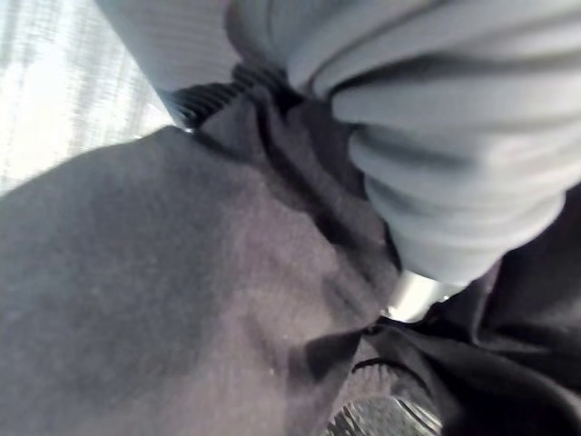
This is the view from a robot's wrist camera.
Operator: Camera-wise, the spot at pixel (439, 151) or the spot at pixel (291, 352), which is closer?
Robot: spot at pixel (439, 151)
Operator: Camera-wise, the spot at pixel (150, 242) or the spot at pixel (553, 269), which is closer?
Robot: spot at pixel (150, 242)
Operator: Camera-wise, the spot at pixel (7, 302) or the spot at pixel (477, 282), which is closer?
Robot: spot at pixel (7, 302)
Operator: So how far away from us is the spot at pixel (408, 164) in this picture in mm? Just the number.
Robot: 64
